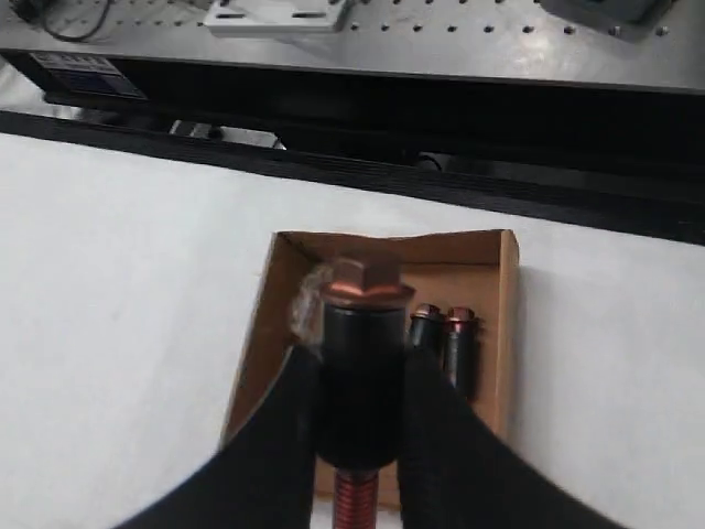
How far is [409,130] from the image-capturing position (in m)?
0.373

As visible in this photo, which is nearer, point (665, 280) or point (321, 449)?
point (321, 449)

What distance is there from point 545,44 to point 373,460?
0.283 m

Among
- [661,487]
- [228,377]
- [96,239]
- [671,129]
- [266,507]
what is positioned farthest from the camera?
[96,239]

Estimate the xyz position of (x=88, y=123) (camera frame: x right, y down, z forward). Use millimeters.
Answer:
(-274, -118, 540)

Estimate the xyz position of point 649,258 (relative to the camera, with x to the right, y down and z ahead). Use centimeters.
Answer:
(15.9, 0.9, 29.9)

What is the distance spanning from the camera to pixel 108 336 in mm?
405

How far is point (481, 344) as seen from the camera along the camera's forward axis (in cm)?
30.7

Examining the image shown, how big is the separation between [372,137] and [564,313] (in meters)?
0.180

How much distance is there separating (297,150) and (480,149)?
0.157 m

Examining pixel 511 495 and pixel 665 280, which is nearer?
pixel 511 495

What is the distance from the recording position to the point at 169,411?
14.21 inches

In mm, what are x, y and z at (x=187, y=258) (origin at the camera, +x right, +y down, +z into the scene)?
(-134, 13, 411)

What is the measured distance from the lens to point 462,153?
0.357 meters

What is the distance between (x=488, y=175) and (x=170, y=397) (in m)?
0.264

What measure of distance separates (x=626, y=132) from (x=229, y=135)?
0.326m

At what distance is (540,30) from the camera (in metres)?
0.320

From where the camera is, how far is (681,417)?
0.262m

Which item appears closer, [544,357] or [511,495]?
[511,495]

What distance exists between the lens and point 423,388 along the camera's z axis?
9.3 centimetres

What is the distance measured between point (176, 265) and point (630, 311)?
31.2 centimetres

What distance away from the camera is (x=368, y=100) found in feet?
1.225

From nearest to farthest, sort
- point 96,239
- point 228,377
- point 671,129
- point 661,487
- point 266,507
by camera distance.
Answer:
point 266,507, point 661,487, point 671,129, point 228,377, point 96,239
